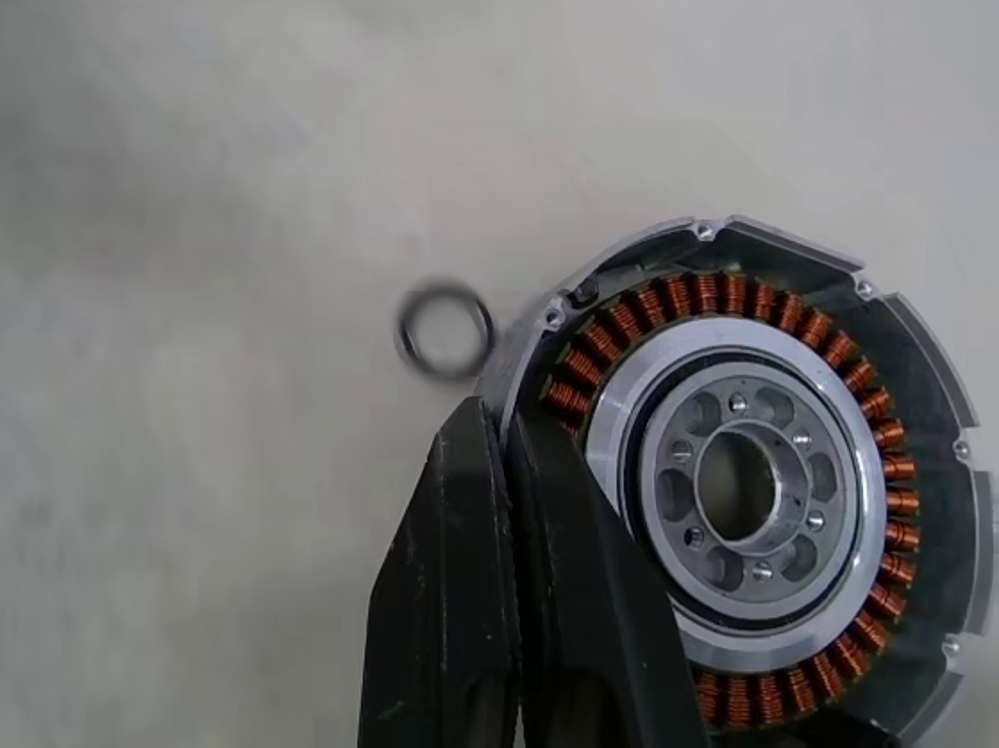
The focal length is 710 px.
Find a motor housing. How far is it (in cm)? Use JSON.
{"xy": [749, 488], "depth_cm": 10.9}
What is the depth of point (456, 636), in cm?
6.0
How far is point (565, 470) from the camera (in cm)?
7.7
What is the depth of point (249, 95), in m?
0.138
